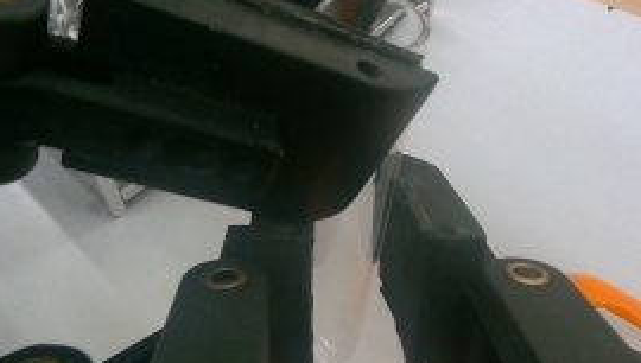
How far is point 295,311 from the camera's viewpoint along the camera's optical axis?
79 mm

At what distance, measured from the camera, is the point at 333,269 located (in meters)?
0.10

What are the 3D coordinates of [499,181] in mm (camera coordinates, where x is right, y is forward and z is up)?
(87, 253, 0)

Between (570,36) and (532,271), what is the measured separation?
310mm

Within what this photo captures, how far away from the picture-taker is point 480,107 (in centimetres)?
29.0

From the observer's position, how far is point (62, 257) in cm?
21.8

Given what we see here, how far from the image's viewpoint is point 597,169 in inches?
10.20

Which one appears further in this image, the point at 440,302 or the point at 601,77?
the point at 601,77

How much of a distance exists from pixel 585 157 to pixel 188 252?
0.658 ft

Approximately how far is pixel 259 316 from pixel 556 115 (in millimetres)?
266

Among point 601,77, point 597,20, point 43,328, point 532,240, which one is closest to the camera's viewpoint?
point 43,328

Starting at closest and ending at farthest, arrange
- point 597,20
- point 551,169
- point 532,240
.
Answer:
1. point 532,240
2. point 551,169
3. point 597,20

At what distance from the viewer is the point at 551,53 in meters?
0.33

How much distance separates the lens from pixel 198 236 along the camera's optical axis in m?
0.23

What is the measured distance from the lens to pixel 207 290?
7.1cm

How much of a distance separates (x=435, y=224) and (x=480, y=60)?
0.26 meters

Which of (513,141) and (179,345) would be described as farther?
(513,141)

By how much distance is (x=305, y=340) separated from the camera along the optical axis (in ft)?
0.26

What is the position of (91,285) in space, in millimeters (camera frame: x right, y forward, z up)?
(-95, 209, -43)

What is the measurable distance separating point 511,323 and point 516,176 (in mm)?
204

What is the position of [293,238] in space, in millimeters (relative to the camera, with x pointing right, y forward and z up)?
(-4, 79, -9)

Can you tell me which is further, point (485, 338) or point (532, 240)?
point (532, 240)
